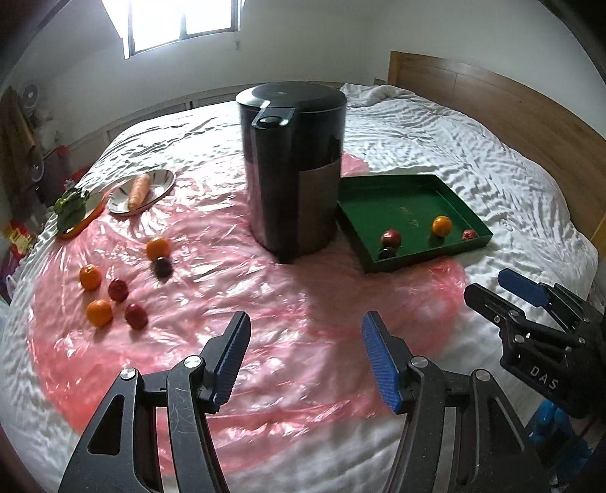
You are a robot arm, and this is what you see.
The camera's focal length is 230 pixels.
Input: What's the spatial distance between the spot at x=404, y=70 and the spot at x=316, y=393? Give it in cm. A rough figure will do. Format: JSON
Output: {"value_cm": 195}
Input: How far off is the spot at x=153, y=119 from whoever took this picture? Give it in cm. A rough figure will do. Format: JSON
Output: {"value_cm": 99}
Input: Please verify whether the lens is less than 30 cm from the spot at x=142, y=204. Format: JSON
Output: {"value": false}
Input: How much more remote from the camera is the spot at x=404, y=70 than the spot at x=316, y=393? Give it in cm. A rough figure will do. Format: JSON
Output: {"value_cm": 100}
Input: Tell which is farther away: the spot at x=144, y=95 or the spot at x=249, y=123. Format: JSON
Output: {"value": "spot at x=144, y=95"}
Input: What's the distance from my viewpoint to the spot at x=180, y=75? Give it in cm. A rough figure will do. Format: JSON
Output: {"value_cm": 123}
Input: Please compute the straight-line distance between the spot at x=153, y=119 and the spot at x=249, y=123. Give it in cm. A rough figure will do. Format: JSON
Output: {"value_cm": 132}
